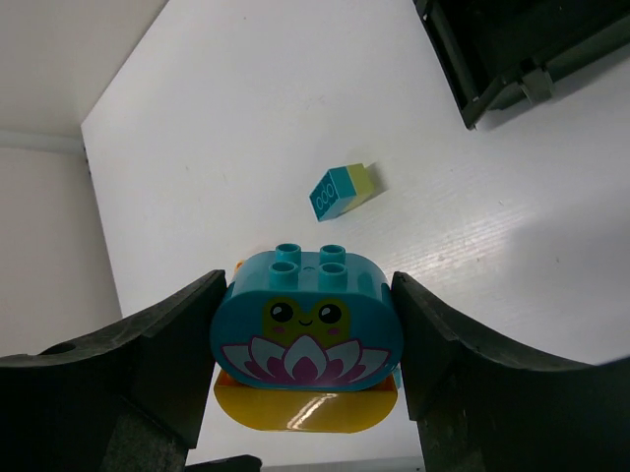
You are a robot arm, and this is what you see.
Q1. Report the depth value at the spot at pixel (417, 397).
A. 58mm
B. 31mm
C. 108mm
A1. C.

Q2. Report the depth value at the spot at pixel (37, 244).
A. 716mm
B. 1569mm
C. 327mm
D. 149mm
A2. A.

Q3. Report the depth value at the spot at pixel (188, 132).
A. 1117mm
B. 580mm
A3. B.

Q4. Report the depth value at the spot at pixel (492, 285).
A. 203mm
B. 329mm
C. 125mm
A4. B.

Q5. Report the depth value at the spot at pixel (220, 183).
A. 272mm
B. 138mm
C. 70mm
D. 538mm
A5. D.

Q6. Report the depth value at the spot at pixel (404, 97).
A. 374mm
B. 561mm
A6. A.

